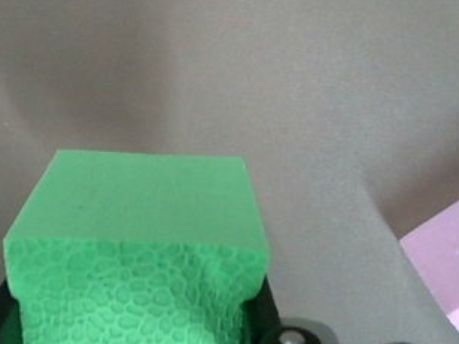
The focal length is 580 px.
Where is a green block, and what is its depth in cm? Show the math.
Pixel: (137, 255)
Edges: (17, 296), (252, 296)
Span in the image = 252 - 17 = 235 px
Real span ≈ 5.3 cm
Distance = focal length * real span / span in the image = 580 * 5.3 / 235 = 13.1 cm
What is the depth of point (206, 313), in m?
0.130
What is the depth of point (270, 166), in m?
0.280
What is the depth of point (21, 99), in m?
0.278
